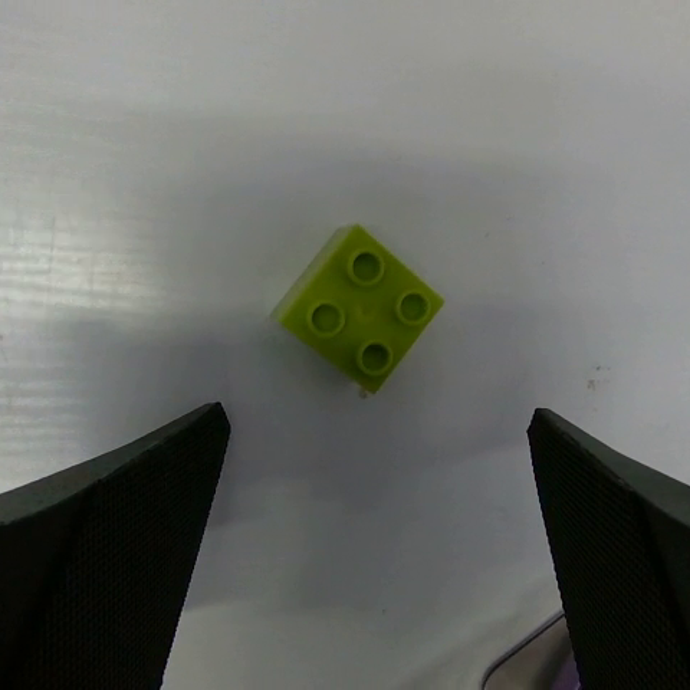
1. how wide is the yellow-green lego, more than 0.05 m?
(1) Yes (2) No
2
